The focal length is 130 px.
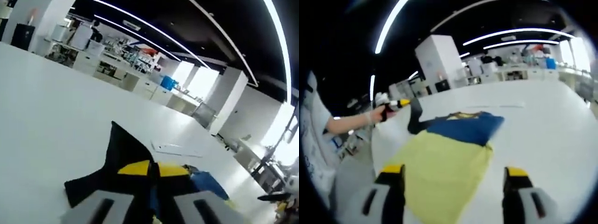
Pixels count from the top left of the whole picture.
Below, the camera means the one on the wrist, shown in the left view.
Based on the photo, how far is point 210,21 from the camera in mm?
2344

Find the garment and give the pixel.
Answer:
(120, 149)

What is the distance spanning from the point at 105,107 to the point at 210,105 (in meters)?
4.57

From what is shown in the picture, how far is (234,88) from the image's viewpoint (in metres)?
3.76

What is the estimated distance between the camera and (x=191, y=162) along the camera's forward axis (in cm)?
47.3

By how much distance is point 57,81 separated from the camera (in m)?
0.48

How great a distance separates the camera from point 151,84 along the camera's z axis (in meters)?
2.38

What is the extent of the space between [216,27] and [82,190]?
3721 mm

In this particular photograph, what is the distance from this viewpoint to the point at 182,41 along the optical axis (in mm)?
4669

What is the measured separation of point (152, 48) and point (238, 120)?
482.4cm

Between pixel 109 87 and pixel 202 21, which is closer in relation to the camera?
pixel 109 87

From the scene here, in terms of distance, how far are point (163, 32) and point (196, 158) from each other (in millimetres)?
5318

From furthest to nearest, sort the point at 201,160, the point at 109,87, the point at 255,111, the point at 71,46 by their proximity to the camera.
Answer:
the point at 255,111
the point at 71,46
the point at 109,87
the point at 201,160

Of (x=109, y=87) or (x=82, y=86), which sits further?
(x=109, y=87)

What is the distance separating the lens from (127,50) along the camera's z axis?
5.33 m

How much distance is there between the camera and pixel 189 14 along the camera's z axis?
8.294 feet

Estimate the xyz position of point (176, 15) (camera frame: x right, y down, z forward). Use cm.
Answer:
(77.8, -277.4, 289.7)

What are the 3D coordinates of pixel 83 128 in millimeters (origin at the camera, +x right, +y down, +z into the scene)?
(-191, 50, 338)
